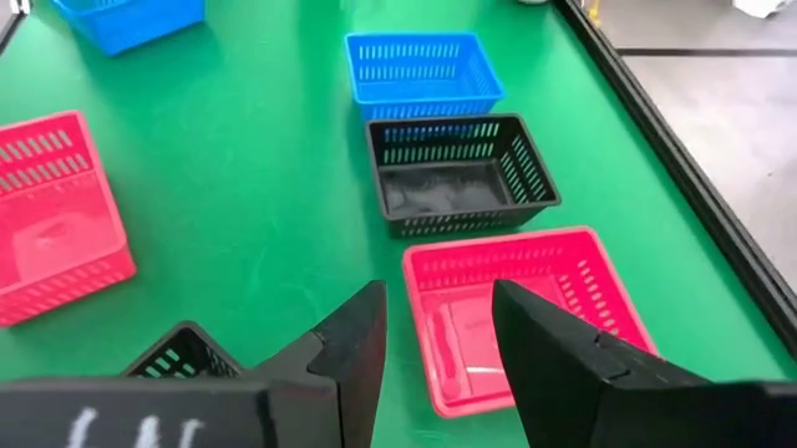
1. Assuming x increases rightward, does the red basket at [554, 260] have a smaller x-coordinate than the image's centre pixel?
no
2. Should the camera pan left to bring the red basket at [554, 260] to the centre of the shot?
no
